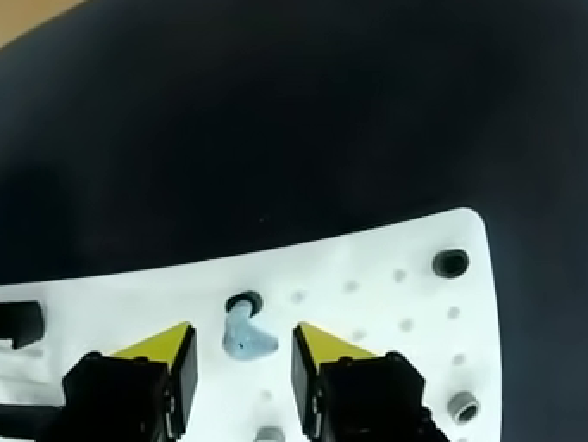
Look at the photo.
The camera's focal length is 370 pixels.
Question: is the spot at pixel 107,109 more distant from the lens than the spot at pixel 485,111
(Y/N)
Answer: Y

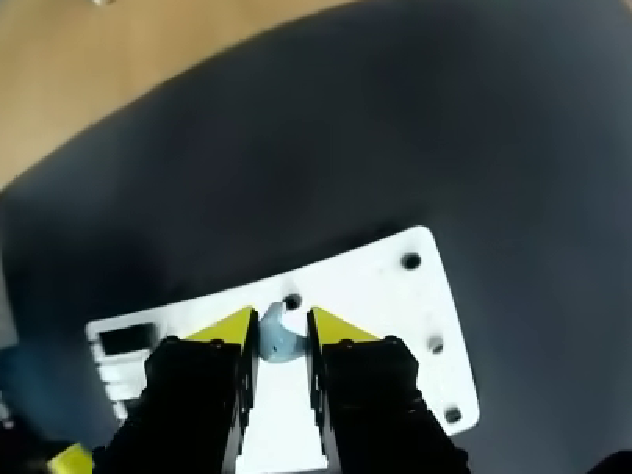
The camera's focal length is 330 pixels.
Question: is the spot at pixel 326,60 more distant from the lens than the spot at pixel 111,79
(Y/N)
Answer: N

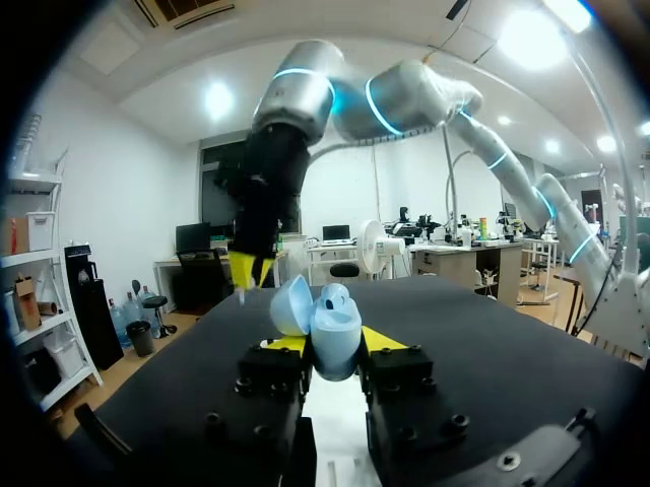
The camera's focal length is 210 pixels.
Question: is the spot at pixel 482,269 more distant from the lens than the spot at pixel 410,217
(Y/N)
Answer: N

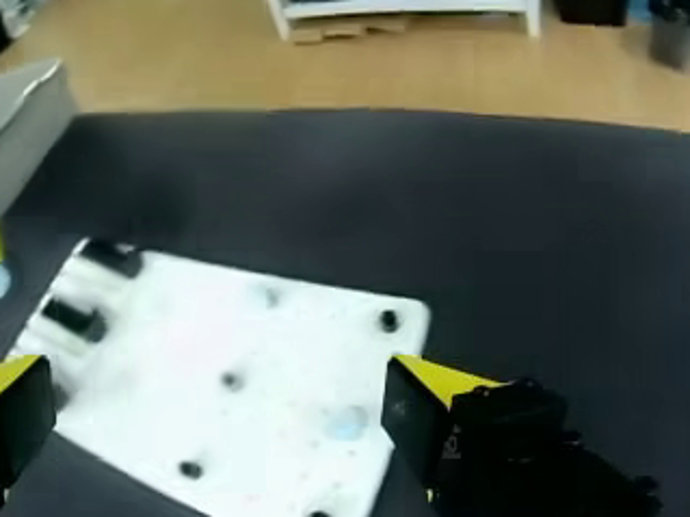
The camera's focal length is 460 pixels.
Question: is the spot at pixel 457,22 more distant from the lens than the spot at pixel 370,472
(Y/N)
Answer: Y

